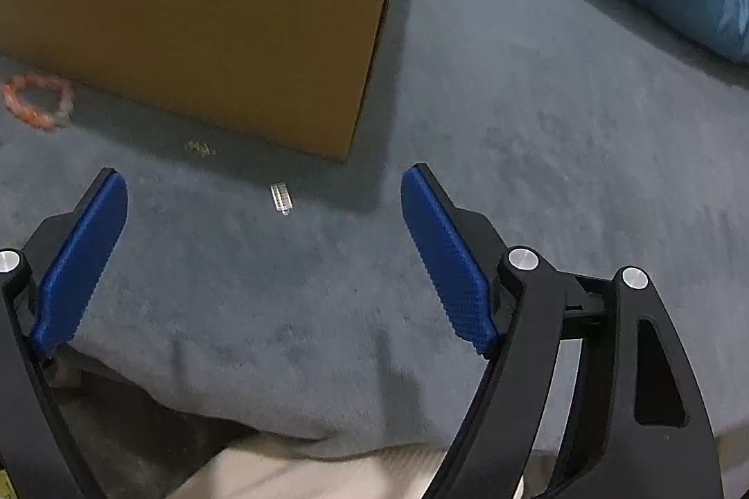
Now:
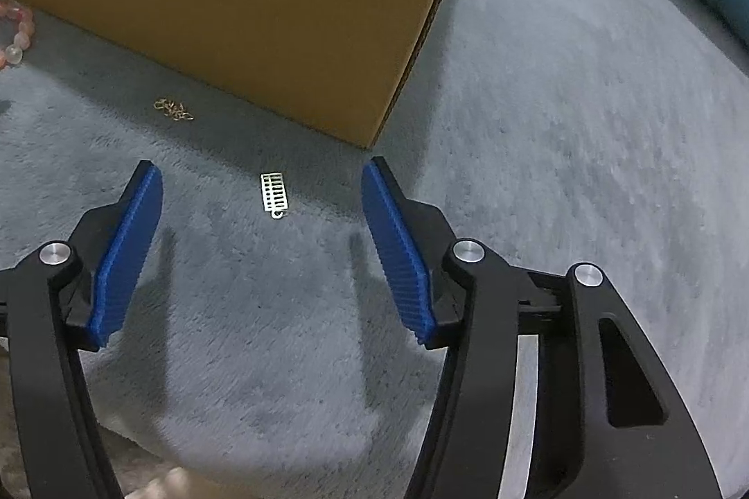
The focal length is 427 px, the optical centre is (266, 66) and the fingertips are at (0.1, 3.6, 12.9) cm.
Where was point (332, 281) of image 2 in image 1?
[330, 252]
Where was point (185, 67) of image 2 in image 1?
[205, 117]
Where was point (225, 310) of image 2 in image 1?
[258, 281]
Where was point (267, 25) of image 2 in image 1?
[263, 82]
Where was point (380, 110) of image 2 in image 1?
[347, 135]
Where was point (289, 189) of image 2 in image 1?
[292, 194]
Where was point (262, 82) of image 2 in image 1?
[263, 122]
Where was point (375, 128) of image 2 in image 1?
[347, 147]
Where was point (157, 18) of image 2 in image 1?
[183, 83]
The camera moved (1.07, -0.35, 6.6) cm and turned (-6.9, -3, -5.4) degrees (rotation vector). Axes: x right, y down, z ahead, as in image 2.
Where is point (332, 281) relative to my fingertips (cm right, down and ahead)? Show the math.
Same point in image 1: (330, 252)
Lens distortion: large, but it has little effect on this depth
Without the rotation = (330, 252) rotated by (6.9, 3, 5.4) degrees = (335, 201)
Parallax in y = 201 - 281 = -80 px
Pixels from centre = 201 - 66 = 135 px
Depth = (focal length * move down - pixels from centre * move ahead) / parallax = (427 * (-0.35) - 135 * 6.6) / (-80) = (-149.45 - 891) / (-80) = -1040.45 / (-80) = 13.0 cm
Right of the camera ~ 2.2 cm
Down from the camera ~ 7.3 cm
Offset = (right, down, depth) - fingertips = (2.2, 7.3, 13.0) - (0.1, 3.6, 12.9) = (2.1, 3.7, 0.1) cm
Would closing now pinch that exact spot? no
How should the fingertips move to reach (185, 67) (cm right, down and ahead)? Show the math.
Same point in image 1: (205, 117)
Lens distortion: small
Without the rotation = (205, 117) rotated by (6.9, 3, 5.4) degrees = (226, 60)
Parallax in x = 226 - 185 = 41 px
Pixels from centre = 226 - 266 = -40 px
Depth = (focal length * move right - pixels from centre * move ahead) / parallax = (427 * 1.07 - (-40) * 6.6) / 41 = (456.89 - (-264)) / 41 = 720.89 / 41 = 17.6 cm
Right of the camera = (x - centre x) * depth / focal length = (185 - 266) * 17.6 / 427 = -3.3 cm
Down from the camera = (y - centre y) * depth / focal length = (67 - 66) * 17.6 / 427 = 0.0 cm
Offset = (right, down, depth) - fingertips = (-3.3, 0.0, 17.6) - (0.1, 3.6, 12.9) = (-3.4, -3.6, 4.7) cm
Would closing now pinch that exact spot? no
